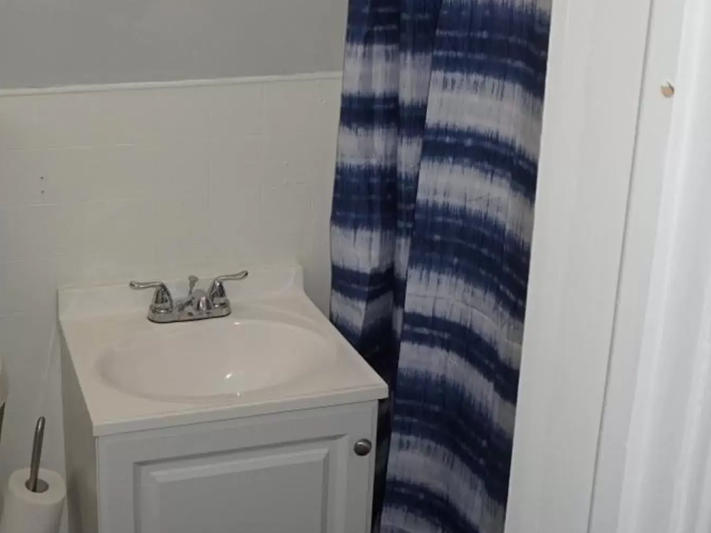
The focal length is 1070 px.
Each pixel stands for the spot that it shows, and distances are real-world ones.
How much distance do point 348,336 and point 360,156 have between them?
0.36 metres

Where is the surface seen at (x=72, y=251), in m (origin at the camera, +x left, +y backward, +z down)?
(0.56, -2.06, -0.03)

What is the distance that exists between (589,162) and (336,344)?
4.40 feet

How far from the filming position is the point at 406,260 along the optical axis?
205 cm

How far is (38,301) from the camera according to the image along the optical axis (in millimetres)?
2067

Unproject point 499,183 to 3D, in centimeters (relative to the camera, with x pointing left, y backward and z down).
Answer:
(-22, -173, -13)

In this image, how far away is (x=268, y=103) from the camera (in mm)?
2138

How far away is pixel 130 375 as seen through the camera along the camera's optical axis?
6.52 feet

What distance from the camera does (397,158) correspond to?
2067 millimetres

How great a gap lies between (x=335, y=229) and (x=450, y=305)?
0.33m

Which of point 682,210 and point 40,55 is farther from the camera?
point 40,55

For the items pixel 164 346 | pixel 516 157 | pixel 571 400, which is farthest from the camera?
pixel 164 346

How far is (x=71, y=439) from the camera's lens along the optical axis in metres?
2.07

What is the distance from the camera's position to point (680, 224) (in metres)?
0.70

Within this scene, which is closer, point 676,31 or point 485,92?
point 676,31

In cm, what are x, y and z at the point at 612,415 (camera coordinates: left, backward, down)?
(-17, -77, 10)

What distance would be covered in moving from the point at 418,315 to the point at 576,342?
1.16 meters

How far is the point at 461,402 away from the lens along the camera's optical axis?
76.4 inches

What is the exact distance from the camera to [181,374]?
206 cm

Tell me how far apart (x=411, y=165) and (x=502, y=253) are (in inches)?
12.4

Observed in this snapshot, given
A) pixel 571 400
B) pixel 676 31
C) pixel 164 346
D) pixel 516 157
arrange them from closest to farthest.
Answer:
pixel 676 31 < pixel 571 400 < pixel 516 157 < pixel 164 346

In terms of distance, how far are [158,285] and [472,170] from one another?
2.28 ft

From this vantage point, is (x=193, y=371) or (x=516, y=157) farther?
(x=193, y=371)
